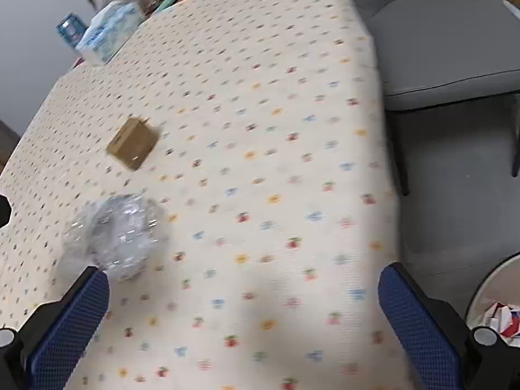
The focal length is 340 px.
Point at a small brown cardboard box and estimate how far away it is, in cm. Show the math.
Pixel: (132, 143)
Endpoints: (120, 160), (147, 123)
Size in the image = √((147 − 120)² + (160 − 123)²) = 46 px
Real size ≈ 4.7 cm
Depth = focal length × real size ÷ size in the image = 340 × 4.7 ÷ 46 = 34.7 cm
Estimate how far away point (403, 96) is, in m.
0.63
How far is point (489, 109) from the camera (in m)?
0.93
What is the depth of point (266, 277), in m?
0.21
